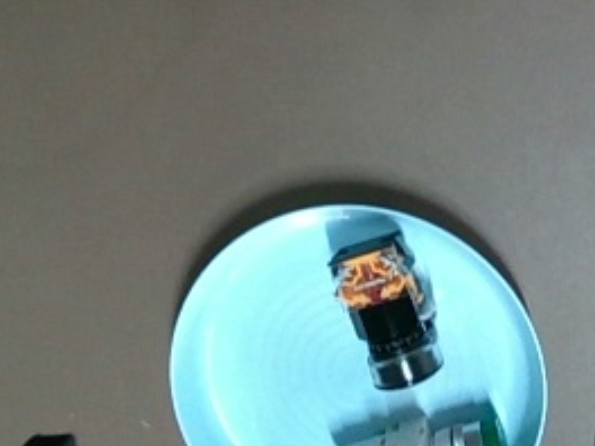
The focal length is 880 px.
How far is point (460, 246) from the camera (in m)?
0.406
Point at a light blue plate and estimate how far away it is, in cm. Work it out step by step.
Pixel: (271, 390)
Opposite edges: (172, 382), (544, 382)
Apparent size = 544 - 172 = 372 px
Actual size ≈ 18.3 cm
Depth = focal length * actual size / apparent size = 880 * 18.3 / 372 = 43.3 cm
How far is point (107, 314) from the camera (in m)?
0.448
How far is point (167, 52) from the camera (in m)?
0.418
